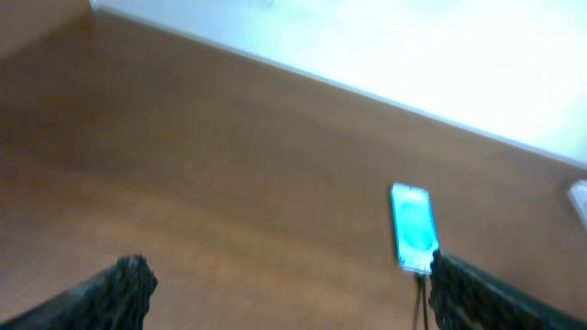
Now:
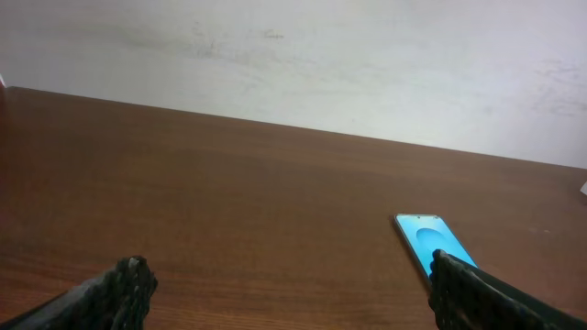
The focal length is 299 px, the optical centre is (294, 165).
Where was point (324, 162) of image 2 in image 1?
[349, 130]
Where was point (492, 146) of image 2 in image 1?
[507, 137]
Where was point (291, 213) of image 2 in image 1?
[313, 173]
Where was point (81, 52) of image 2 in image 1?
out of view
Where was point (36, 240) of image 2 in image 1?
[143, 166]
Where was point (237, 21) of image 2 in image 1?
out of view
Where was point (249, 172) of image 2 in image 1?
[287, 131]
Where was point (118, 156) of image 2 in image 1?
[189, 101]
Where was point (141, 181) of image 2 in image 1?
[207, 127]
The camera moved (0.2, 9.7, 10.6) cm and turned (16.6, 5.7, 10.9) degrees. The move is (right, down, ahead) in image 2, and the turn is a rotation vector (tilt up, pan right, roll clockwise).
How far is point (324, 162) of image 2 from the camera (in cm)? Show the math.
Same point in image 1: (349, 130)
Lens distortion: small
Without the rotation = (349, 130) rotated by (-16.6, -5.7, -10.9) degrees = (320, 210)
Parallax in y = 210 - 162 = 48 px
Pixels from centre = 210 - 165 = 45 px
Depth = (focal length * move down - pixels from centre * move ahead) / parallax = (299 * 9.7 - 45 * 10.6) / 48 = (2900.3 - 477) / 48 = 2423.3 / 48 = 50.5 cm
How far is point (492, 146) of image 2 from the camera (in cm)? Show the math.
Same point in image 1: (507, 137)
Lens distortion: small
Without the rotation = (507, 137) rotated by (-16.6, -5.7, -10.9) degrees = (464, 188)
Parallax in y = 188 - 146 = 42 px
Pixels from centre = 188 - 165 = 23 px
Depth = (focal length * move down - pixels from centre * move ahead) / parallax = (299 * 9.7 - 23 * 10.6) / 42 = (2900.3 - 243.8) / 42 = 2656.5 / 42 = 63.2 cm
